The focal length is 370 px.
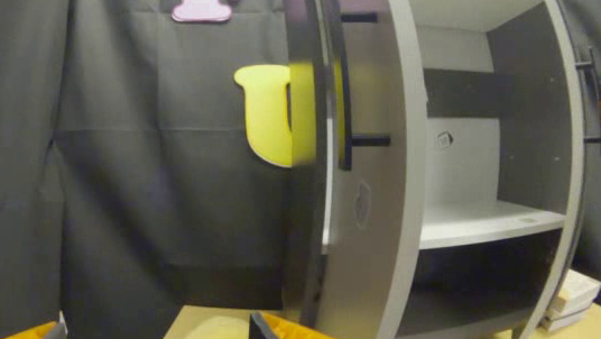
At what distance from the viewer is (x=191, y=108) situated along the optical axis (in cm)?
90.6

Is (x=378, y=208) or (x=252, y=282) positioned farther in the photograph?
(x=252, y=282)

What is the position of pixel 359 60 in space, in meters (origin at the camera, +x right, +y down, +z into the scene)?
(0.061, -0.110, 0.320)

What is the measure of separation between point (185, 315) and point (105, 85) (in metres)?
0.766

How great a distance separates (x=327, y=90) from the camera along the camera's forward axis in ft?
1.648

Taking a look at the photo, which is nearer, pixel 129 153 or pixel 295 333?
pixel 295 333

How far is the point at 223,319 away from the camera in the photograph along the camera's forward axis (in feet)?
2.312

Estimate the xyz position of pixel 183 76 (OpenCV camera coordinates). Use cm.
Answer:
(-30.9, -28.8, 90.7)

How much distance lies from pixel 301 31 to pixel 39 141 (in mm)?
738

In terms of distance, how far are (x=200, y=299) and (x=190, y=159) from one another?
0.462 meters

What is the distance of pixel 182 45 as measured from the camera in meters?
0.916

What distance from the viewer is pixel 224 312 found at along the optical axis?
3.090ft

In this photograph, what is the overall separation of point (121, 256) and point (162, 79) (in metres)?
0.580

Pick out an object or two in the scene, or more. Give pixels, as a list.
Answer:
- cabinet [474, 72]

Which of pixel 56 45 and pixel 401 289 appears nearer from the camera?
pixel 401 289

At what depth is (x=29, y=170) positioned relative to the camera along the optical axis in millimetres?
711

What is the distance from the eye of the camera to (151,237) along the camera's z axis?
897 mm

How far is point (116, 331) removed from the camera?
90.1 cm
